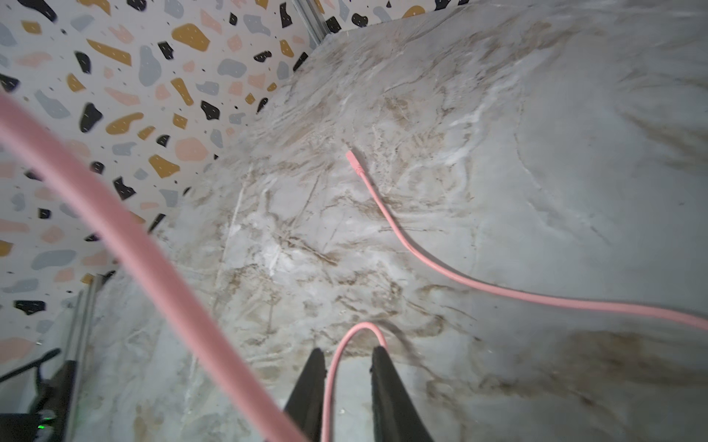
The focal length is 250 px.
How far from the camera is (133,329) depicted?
1.110ft

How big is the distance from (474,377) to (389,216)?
0.394ft

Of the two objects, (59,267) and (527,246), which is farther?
(59,267)

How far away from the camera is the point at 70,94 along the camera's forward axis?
0.431 meters

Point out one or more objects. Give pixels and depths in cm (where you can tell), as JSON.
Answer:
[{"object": "long pink cord", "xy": [384, 209]}, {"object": "pink plug", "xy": [352, 158], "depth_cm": 27.1}]

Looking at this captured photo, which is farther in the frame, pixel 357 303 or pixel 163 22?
pixel 163 22

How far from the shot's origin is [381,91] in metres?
0.336

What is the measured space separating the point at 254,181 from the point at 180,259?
155mm

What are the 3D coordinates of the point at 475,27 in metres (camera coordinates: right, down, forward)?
(0.155, -0.219, 0.304)

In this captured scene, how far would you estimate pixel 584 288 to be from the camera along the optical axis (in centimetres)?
13.2

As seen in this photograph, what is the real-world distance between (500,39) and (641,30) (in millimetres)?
109

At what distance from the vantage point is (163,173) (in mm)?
543

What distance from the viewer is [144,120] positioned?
49.7 centimetres

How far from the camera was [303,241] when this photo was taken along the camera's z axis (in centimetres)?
25.9

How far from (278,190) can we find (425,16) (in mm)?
342

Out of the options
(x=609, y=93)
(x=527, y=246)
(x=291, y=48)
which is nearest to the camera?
(x=527, y=246)

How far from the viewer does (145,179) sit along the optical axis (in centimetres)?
52.8

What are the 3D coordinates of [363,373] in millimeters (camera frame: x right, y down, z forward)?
(10, 96, 164)
